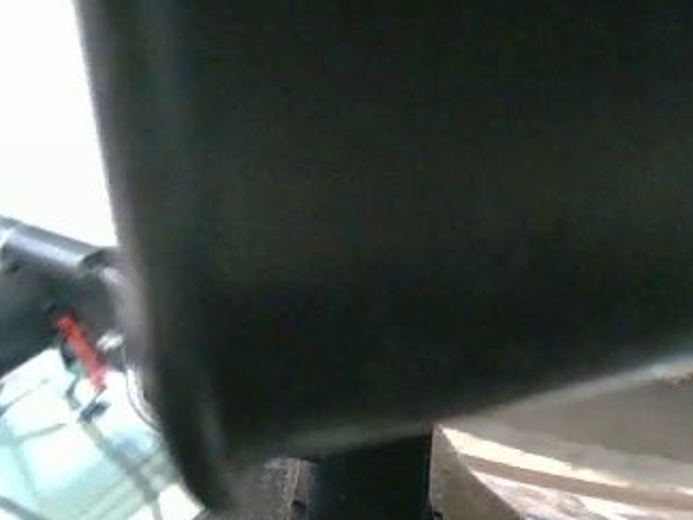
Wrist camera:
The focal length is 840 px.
In this image, the depth of point (529, 238) is roughly 6.2 cm.
Point (33, 204) sits 56.0 cm from the camera.
Point (118, 407) lies at roughly 61.9 cm from the camera.
In this photo, of point (445, 315) and point (24, 31), the more distant one is point (24, 31).
From the viewpoint of this photo, point (621, 200) is 6.2 cm away.
Point (358, 309) sits 6.4 cm from the camera.
